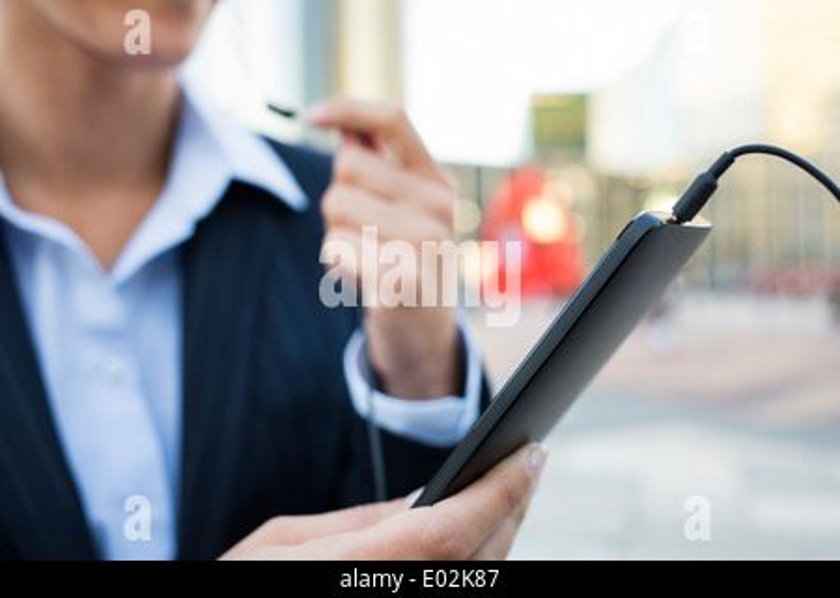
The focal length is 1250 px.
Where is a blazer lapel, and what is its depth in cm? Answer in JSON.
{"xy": [217, 359], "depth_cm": 72.5}
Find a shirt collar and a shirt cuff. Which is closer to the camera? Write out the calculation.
Shirt collar: pixel (243, 150), depth ≈ 79.6 cm
Shirt cuff: pixel (415, 412), depth ≈ 71.5 cm
Depths: 71.5 < 79.6
Closer: shirt cuff
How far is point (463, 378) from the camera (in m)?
0.74
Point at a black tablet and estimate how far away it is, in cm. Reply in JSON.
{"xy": [575, 346], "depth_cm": 55.3}
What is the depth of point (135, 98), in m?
0.76
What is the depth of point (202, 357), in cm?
72.0
